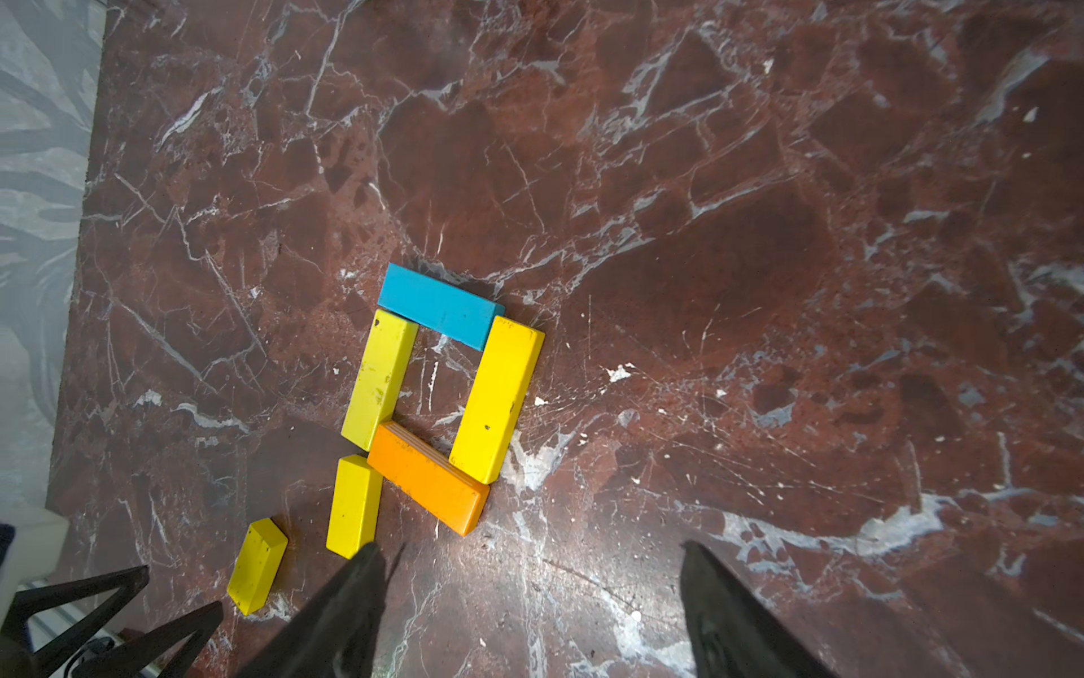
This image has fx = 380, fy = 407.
**Question:** From this vantage point, how far off is the blue block near x=446, y=309 (centimeters)? Number only.
**Answer:** 24.5

**Question:** I'm wondering whether the orange block near x=404, y=460 is less wide than 2.2 cm. (yes/no)
**Answer:** no

